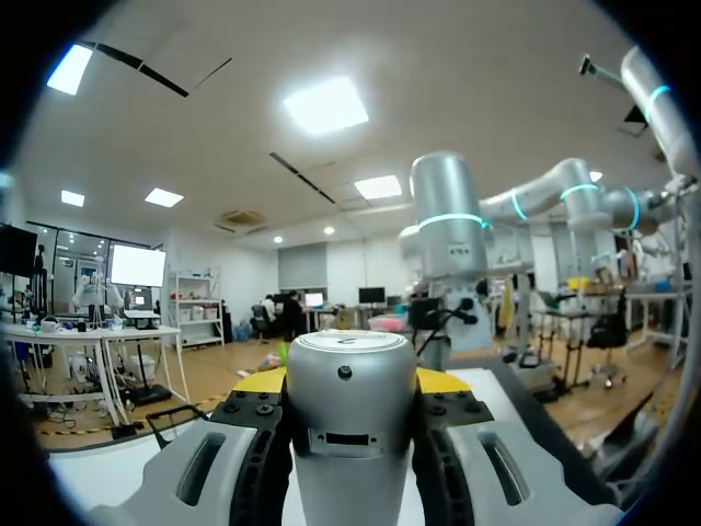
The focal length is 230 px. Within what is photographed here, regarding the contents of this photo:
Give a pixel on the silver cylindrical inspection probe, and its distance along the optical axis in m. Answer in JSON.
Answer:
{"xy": [351, 421], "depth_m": 0.066}

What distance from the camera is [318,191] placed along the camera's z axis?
3381mm

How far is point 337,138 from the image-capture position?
7.215ft

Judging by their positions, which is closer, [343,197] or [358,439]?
[358,439]

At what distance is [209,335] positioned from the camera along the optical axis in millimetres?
4172

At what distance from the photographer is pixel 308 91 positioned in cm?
141.1

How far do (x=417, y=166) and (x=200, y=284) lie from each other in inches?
209.33

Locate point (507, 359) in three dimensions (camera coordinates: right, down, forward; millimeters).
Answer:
(1516, 889, 1836)

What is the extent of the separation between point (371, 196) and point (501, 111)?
2.456 metres

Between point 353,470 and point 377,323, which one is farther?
point 377,323

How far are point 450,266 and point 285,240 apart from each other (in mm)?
5391

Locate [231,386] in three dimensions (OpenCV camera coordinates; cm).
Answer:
(-142.1, 131.9, 214.6)

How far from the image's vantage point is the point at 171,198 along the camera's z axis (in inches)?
106.77

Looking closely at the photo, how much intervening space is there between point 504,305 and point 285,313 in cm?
466.1

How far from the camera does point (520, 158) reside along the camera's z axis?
2253 millimetres

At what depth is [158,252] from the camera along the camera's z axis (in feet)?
5.462

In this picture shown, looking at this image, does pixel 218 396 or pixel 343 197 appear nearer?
pixel 218 396

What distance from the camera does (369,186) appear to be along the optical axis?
3341 mm
